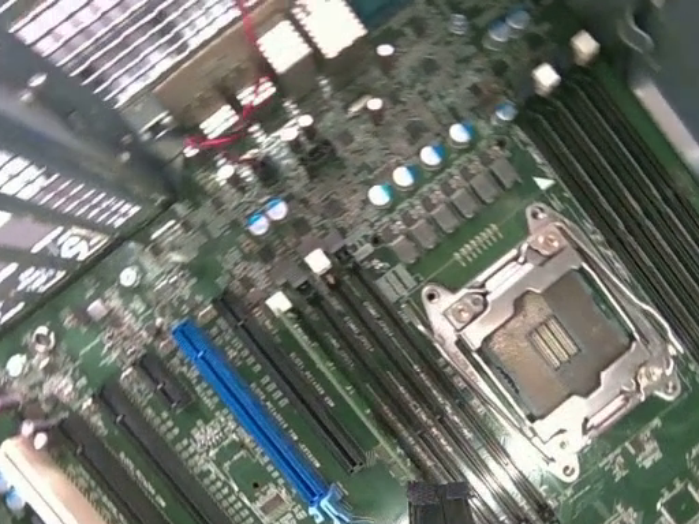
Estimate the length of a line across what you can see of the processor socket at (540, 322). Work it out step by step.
Physical span ≈ 8.3 cm
Edges: (491, 265), (620, 415)
Span in the image = √((620 - 491)² + (415 - 265)²) = 198 px
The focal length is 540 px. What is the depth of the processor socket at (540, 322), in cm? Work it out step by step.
Distance = focal length · physical span / span in the image = 540 · 8.3 / 198 = 22.6 cm
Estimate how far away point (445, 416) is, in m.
0.225
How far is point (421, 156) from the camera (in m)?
0.216
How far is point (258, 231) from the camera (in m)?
0.214
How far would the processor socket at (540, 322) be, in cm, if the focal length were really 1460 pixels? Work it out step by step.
Distance = focal length · physical span / span in the image = 1460 · 8.3 / 198 = 61.2 cm
